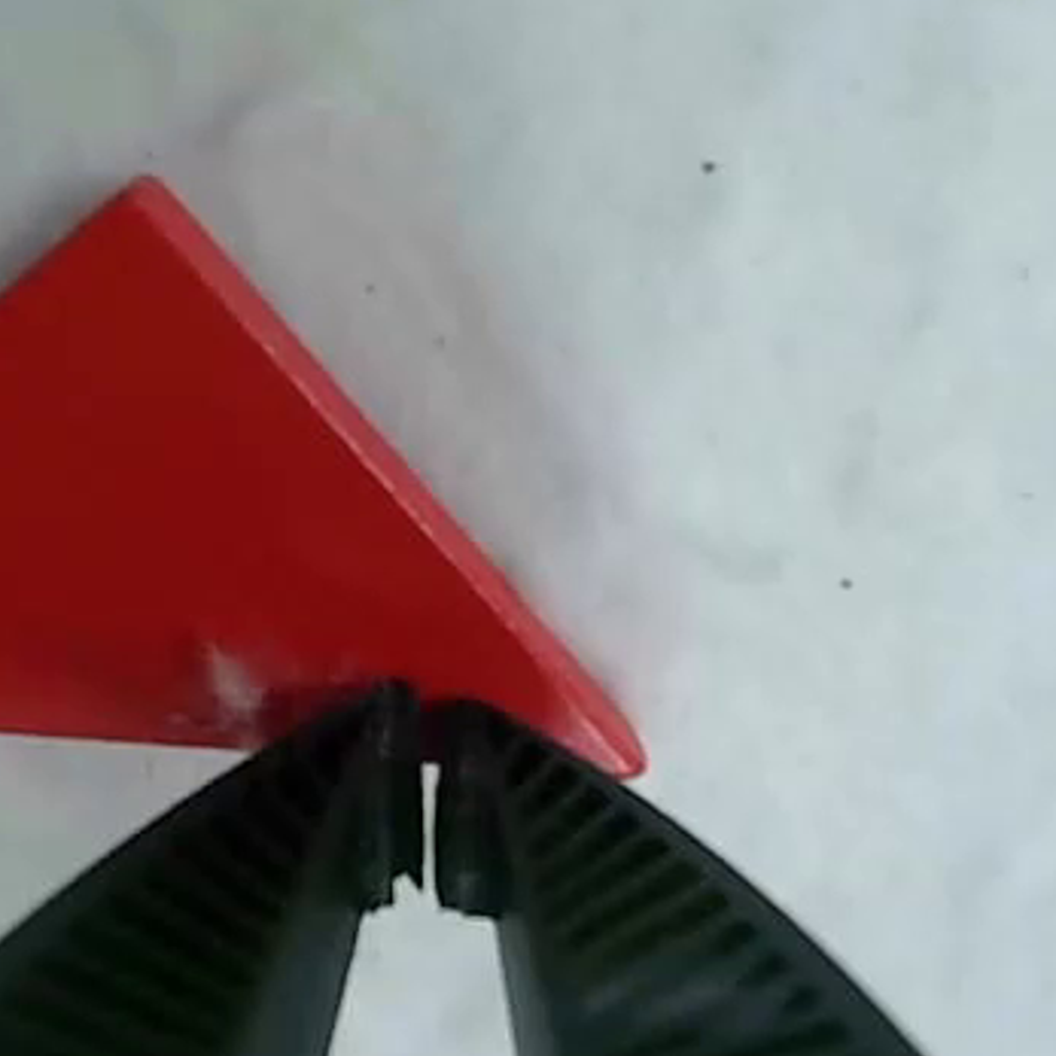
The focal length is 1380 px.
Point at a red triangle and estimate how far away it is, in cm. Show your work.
Position in the image: (95, 521)
Endpoints: (100, 737), (142, 181)
Size in the image = √((142 − 100)² + (737 − 181)²) = 558 px
Real size ≈ 4.8 cm
Distance from the camera = focal length × real size / size in the image = 1380 × 4.8 / 558 = 11.9 cm
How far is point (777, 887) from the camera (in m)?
0.14
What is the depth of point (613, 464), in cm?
12.3
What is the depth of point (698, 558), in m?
0.13
